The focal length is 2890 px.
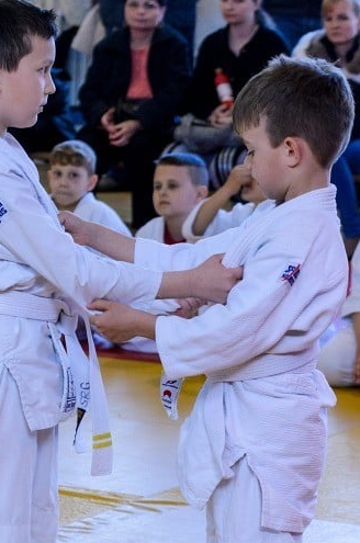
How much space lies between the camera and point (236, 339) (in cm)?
498

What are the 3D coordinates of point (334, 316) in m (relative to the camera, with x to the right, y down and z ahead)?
(0.28, 0.08, 5.23)

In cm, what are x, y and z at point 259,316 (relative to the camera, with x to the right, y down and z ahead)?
(14, 8, 496)

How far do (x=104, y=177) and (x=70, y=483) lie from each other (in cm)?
949

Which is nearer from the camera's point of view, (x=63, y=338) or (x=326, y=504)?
(x=63, y=338)

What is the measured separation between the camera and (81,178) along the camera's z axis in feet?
41.1

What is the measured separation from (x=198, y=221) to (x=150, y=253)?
665 cm

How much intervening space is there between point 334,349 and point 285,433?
6589mm

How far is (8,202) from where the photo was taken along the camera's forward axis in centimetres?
505

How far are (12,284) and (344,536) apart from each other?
2.90 m

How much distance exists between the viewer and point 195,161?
12623 millimetres

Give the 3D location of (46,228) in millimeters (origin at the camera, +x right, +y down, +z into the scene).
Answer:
(-232, -75, 5045)

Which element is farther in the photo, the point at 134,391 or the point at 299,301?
the point at 134,391

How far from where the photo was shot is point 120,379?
11631 millimetres

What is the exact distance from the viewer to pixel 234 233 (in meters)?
5.51

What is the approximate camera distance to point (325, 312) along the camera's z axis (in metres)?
5.12

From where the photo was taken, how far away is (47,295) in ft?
17.2

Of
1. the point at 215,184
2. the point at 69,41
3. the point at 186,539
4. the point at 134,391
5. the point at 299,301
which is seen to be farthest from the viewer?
the point at 69,41

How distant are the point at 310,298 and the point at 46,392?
51 cm

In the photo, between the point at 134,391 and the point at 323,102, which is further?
the point at 134,391

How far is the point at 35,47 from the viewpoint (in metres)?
5.16

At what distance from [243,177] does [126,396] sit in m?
1.26

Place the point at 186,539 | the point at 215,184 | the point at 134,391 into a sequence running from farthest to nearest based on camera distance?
the point at 215,184, the point at 134,391, the point at 186,539
